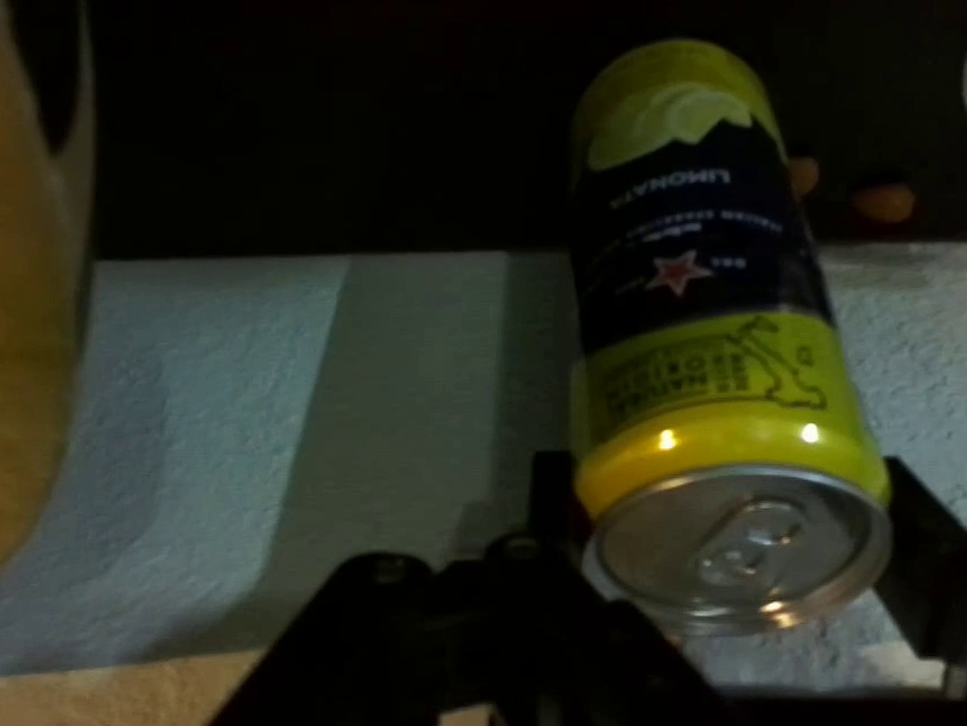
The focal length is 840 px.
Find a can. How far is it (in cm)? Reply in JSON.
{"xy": [708, 286], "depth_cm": 15.1}
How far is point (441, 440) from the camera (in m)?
0.228
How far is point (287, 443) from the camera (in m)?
0.229
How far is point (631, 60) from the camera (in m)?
0.222
